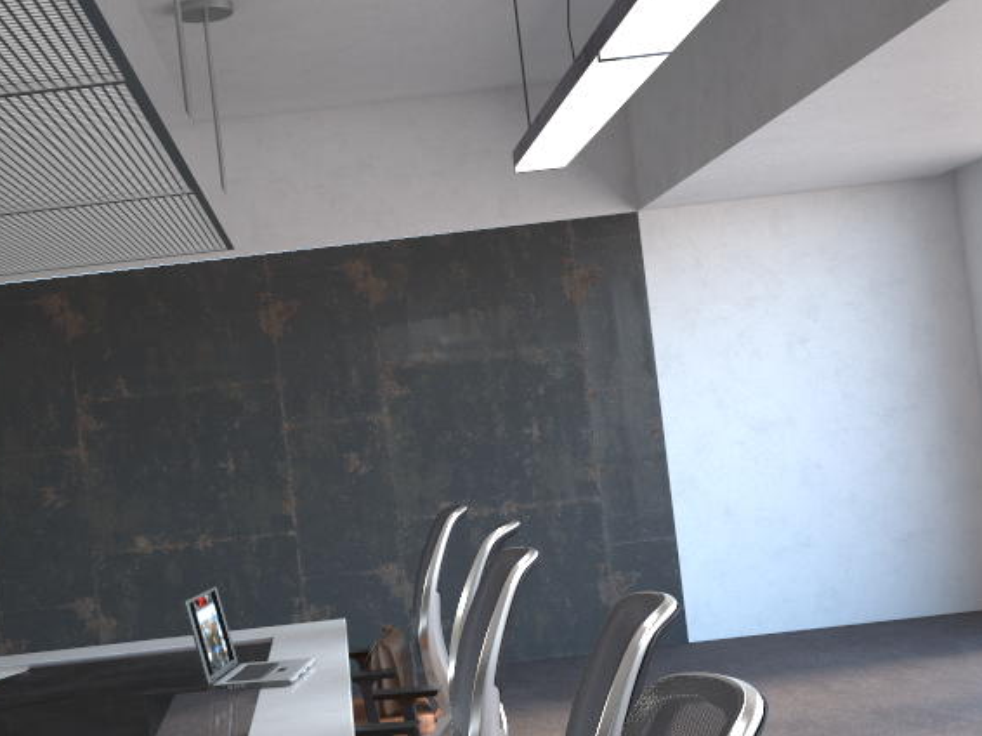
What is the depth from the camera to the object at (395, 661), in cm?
556.6
